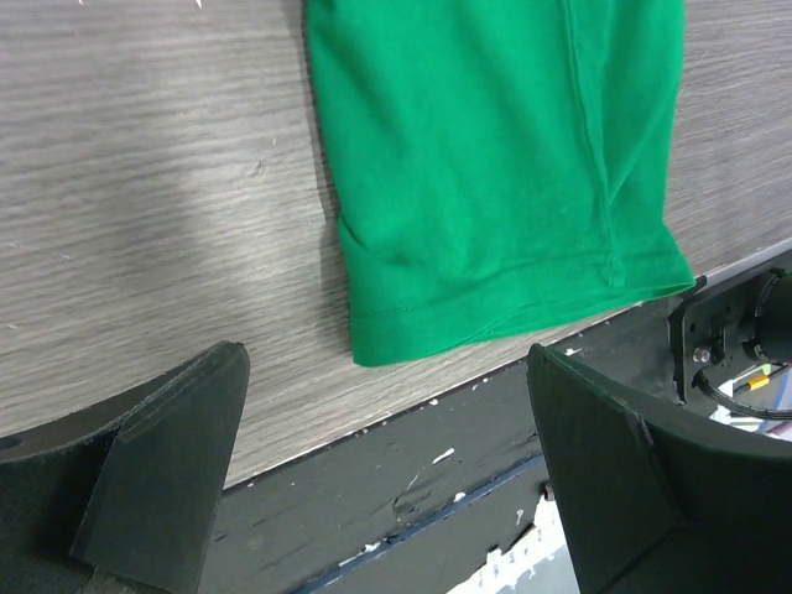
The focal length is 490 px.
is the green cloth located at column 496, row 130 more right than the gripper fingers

yes

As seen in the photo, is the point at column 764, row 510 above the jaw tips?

no

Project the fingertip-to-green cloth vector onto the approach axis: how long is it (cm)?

10.9

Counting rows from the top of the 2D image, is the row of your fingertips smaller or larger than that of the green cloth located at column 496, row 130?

larger

